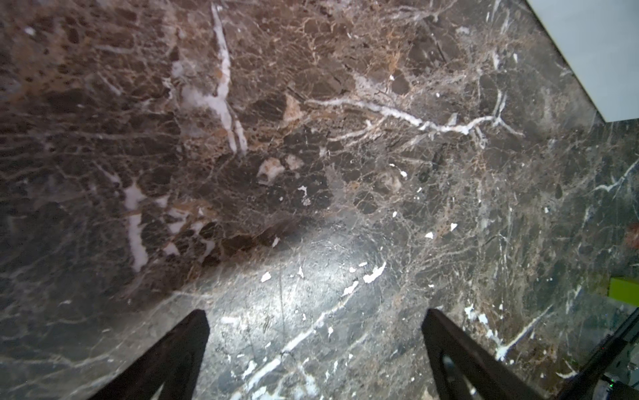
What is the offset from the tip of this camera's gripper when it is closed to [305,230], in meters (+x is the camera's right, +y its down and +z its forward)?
(-0.006, -0.030, 0.041)

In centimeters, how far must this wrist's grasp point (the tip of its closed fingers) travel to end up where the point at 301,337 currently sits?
5.6

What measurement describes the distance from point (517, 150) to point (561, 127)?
3.26 inches

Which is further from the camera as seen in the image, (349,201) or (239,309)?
(349,201)

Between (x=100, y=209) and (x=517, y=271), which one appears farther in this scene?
(x=517, y=271)

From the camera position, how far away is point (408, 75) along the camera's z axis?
6.24 inches

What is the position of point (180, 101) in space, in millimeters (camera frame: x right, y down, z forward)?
(-64, -42, 108)

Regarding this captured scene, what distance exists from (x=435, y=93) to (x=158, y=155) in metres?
0.18

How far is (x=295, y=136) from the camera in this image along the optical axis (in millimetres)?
130

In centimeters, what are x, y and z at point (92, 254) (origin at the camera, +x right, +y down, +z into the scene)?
(-9.9, 2.5, 10.0)

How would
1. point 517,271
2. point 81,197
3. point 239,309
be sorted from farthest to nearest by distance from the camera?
1. point 517,271
2. point 239,309
3. point 81,197

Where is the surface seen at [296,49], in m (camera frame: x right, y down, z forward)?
(-0.010, -0.077, 0.127)

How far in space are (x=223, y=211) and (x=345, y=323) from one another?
0.346 feet

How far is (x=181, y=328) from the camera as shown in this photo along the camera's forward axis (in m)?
0.08

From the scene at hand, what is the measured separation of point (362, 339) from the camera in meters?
0.16

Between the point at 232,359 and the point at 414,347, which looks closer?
the point at 232,359

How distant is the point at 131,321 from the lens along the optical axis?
10.7cm

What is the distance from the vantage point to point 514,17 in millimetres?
199

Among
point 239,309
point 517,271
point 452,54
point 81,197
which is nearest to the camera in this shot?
point 81,197

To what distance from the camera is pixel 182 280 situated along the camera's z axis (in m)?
0.11

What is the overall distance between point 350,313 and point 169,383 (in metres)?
0.11

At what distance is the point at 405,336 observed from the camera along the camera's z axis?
0.572 ft

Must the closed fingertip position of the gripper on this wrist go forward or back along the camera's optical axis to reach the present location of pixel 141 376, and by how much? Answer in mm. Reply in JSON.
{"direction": "back", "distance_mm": 33}

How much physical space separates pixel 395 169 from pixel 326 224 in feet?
0.21

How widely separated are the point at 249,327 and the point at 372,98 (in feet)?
0.50

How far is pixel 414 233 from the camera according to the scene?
0.17 m

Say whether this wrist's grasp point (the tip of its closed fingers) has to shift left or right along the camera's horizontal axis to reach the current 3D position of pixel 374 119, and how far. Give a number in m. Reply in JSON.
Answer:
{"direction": "right", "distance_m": 0.040}
